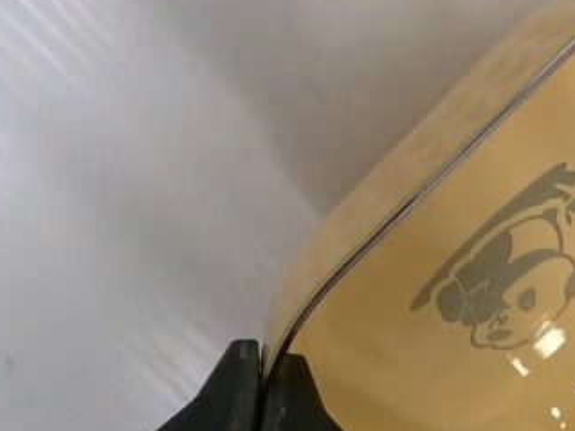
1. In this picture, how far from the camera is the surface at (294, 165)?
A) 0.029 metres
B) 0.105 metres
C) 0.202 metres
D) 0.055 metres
C
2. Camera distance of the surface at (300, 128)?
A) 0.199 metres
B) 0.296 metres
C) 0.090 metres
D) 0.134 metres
A
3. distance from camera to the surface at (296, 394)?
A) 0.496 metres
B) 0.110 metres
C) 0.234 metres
B
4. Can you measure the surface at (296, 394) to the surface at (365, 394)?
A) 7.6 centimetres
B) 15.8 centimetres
A
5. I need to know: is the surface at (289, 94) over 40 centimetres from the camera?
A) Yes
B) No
B
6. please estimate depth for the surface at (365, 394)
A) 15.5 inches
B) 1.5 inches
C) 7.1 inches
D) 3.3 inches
C
